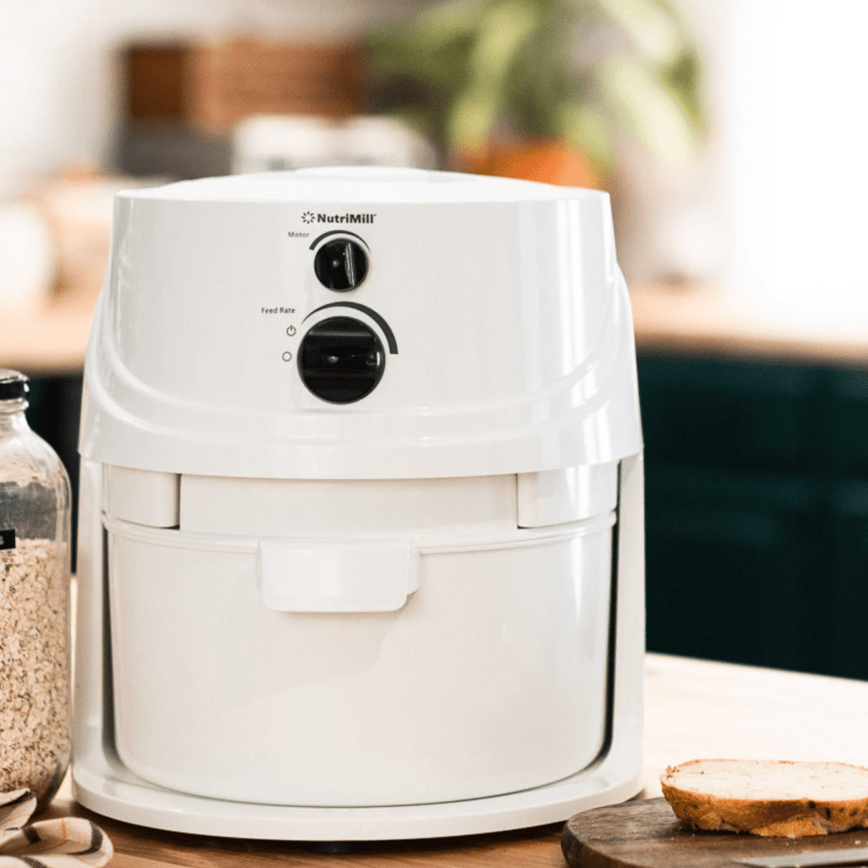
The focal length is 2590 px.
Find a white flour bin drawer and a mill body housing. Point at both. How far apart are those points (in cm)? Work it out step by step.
White flour bin drawer: at (360, 664), depth ~ 111.3 cm
Mill body housing: at (360, 510), depth ~ 111.0 cm
Gap in the image plane ~ 6.6 cm
Depth gap = 111.3 - 111.0 = 0.3 cm
Distance = sqrt(gap in the image plane**2 + depth gap**2) = sqrt(6.6**2 + 0.3**2) = 6.6 cm
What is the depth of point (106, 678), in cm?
118.9
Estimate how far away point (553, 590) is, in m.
1.145
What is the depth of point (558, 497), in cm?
113.9
